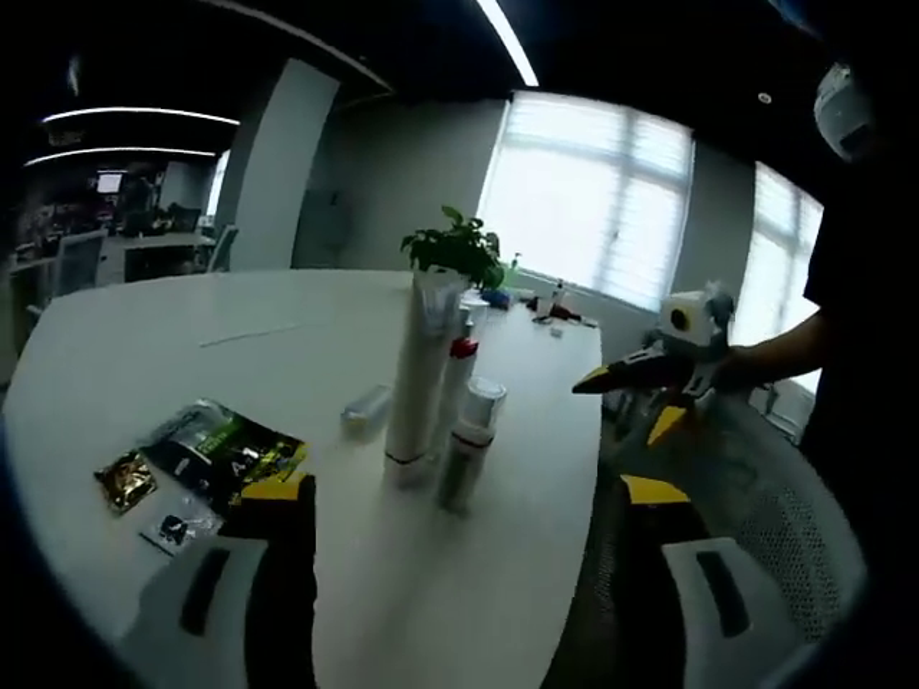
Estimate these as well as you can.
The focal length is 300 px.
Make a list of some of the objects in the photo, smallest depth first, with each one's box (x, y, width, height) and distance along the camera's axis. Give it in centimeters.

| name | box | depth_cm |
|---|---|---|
| white tube bottle | [437, 378, 70, 136] | 20.4 |
| bottle with red cap | [431, 313, 49, 146] | 26.0 |
| clear plastic bottle | [342, 385, 50, 54] | 29.4 |
| green potted plant | [401, 205, 103, 84] | 103.9 |
| gray mesh chair | [207, 225, 31, 48] | 134.4 |

